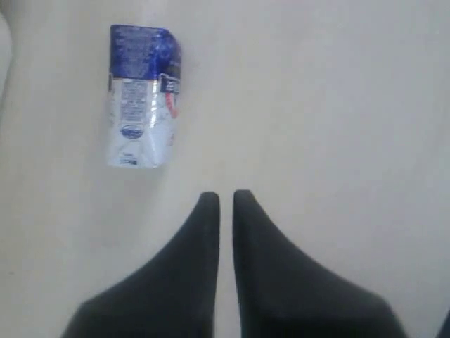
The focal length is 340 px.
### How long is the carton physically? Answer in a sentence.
End to end, the carton spans about 9.9cm.

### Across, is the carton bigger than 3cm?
yes

